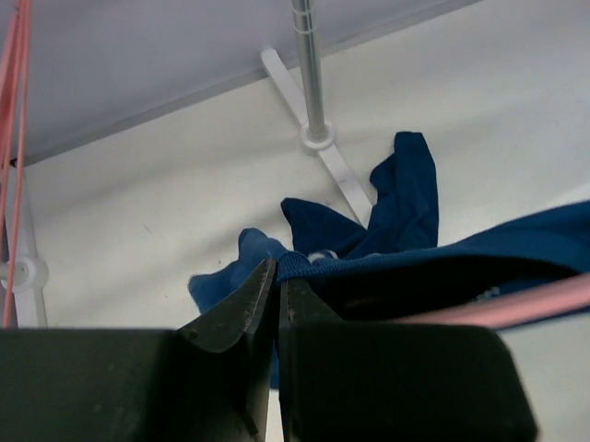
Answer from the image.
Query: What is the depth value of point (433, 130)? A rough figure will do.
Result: About 23 in.
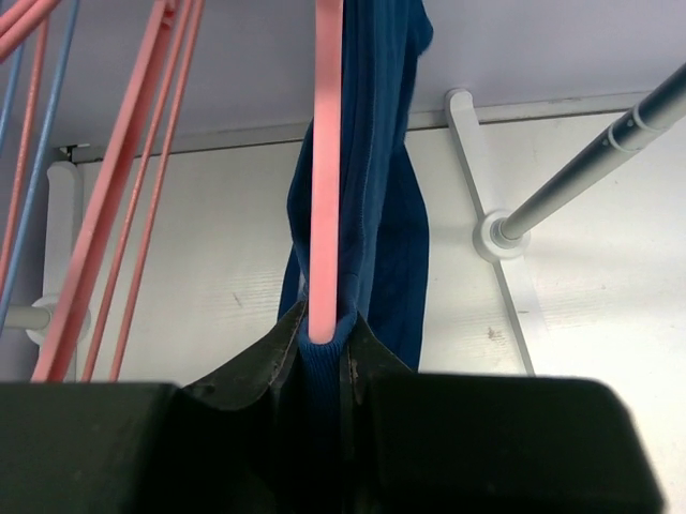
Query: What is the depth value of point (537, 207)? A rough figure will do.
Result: About 14 in.
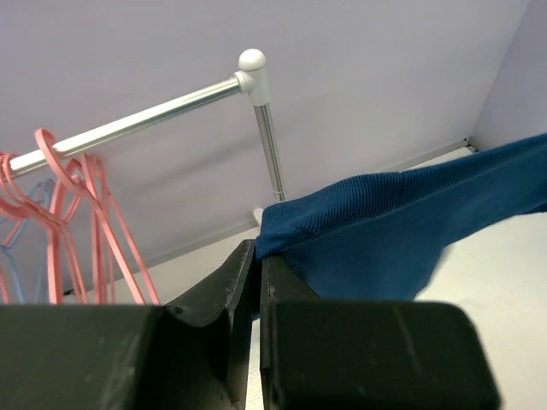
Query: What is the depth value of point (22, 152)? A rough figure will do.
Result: About 21 in.
